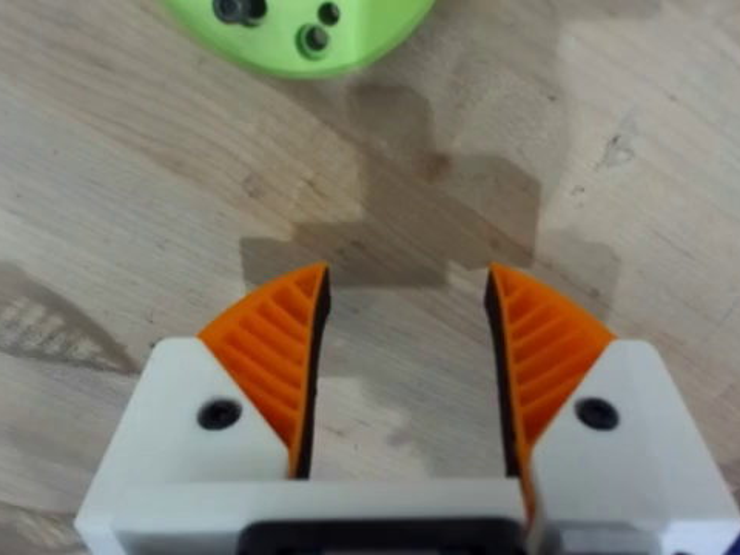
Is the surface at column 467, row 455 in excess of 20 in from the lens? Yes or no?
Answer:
No.
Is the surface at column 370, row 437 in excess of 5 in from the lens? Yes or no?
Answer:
Yes.
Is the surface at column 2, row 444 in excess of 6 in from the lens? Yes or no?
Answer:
Yes.
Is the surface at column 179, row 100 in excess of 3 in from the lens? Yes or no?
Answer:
Yes.
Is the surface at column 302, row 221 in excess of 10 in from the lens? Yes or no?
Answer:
No.
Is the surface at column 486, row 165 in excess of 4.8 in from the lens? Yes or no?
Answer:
Yes.
